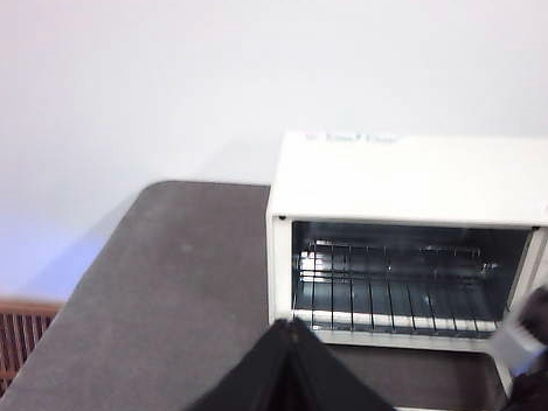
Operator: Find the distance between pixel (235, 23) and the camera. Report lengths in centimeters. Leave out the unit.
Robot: 88.2
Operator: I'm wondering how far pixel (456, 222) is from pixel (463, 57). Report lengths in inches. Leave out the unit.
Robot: 16.5
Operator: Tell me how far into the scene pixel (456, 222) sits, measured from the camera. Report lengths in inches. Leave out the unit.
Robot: 21.6
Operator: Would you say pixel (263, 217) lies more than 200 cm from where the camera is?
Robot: nope
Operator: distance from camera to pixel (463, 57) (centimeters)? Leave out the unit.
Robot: 86.2
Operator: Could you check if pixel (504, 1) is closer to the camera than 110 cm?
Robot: yep
